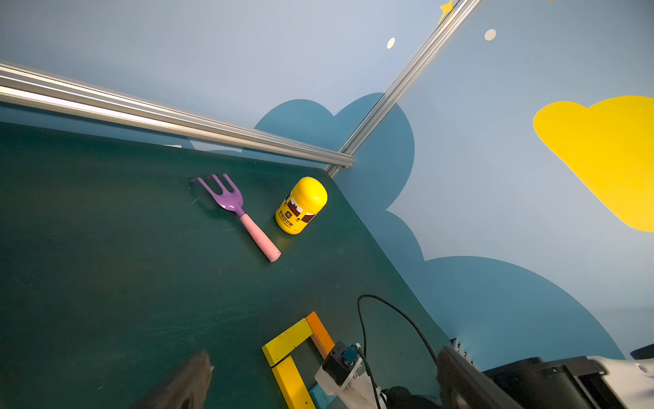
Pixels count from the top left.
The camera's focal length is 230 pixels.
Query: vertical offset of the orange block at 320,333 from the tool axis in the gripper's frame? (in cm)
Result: down 25.0
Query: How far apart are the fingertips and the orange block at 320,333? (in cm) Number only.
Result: 32.2
